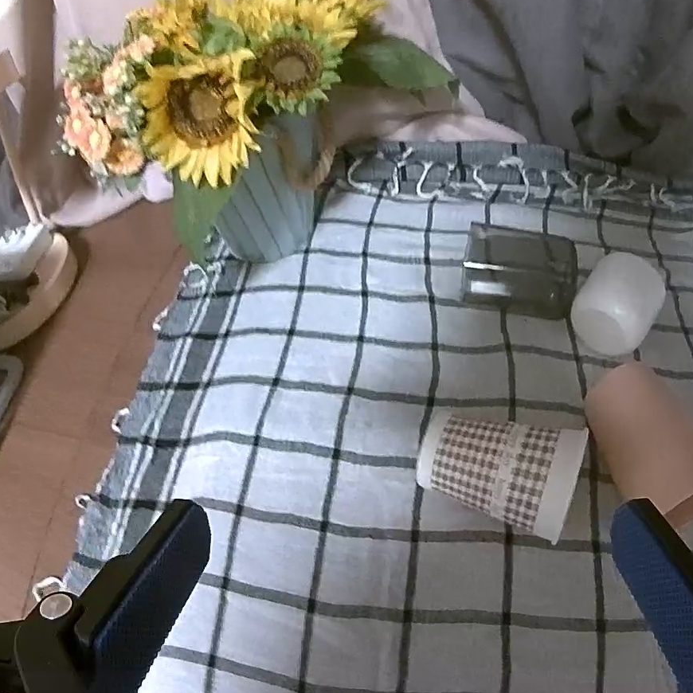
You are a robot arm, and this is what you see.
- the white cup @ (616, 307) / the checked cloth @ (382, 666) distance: 296 millimetres.
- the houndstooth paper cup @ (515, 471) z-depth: 264 millimetres.
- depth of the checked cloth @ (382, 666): 249 millimetres.
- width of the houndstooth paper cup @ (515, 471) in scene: 56 millimetres.
